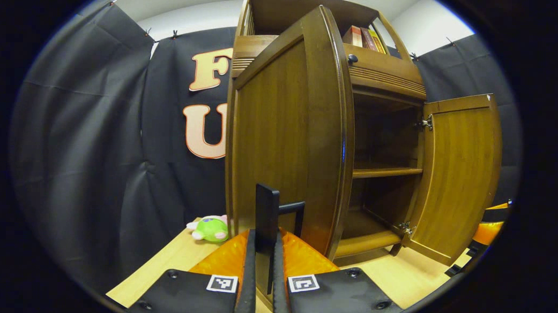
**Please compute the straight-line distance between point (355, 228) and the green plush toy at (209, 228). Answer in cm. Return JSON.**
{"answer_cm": 54.7}

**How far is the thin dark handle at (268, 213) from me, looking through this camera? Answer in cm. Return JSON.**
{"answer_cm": 11.9}

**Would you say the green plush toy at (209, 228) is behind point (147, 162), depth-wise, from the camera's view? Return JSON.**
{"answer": false}

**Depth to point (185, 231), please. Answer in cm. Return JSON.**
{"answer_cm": 60.4}

